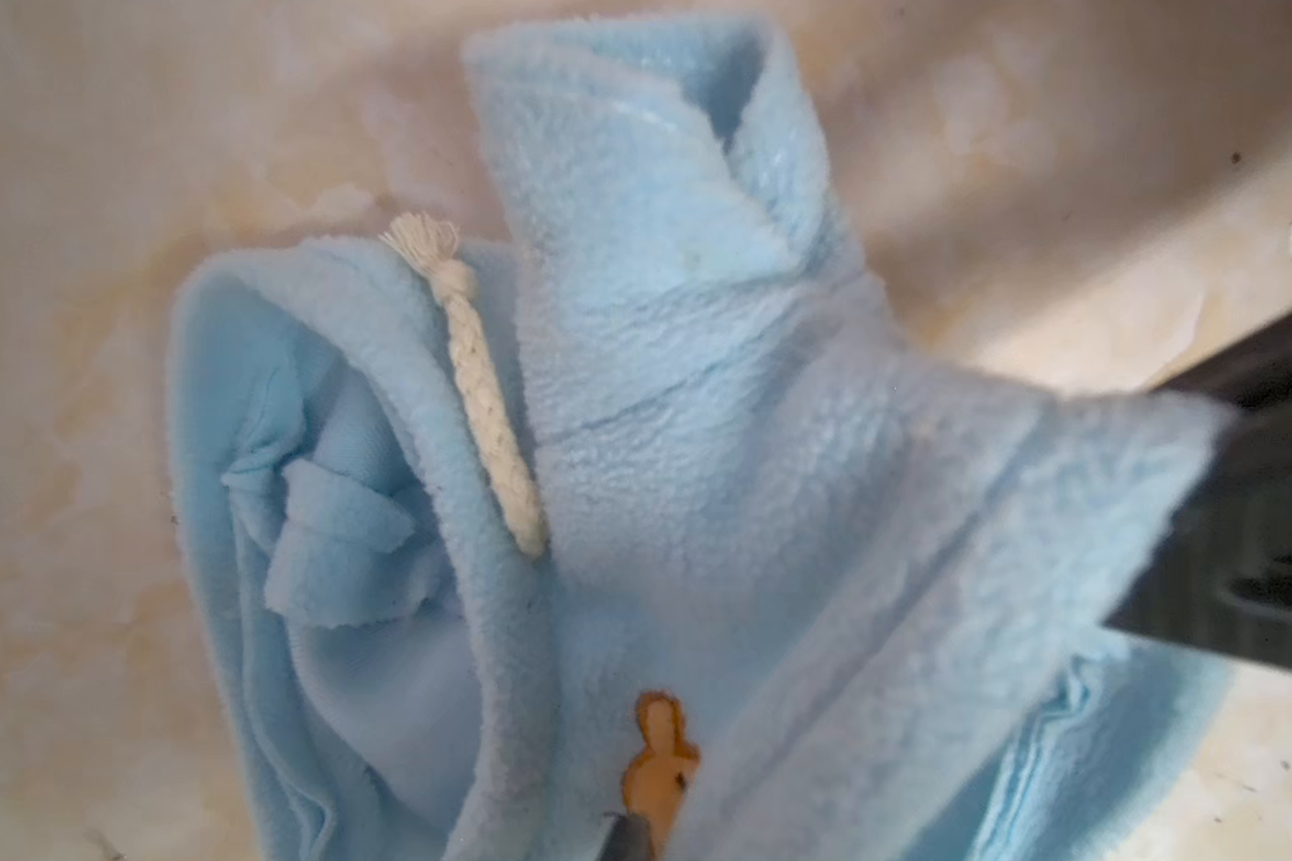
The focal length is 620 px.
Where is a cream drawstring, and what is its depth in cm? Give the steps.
Position in the image: (422, 237)
Edge pixels: (410, 213), (545, 526)
Size in pixels = √((545 − 410)² + (526 − 213)²) = 341 px
Real size ≈ 5.7 cm
Depth = focal length × real size ÷ size in pixels = 620 × 5.7 ÷ 341 = 10.4 cm
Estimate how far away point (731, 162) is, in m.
0.076
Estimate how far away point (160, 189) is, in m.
0.119
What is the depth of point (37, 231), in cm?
11.9
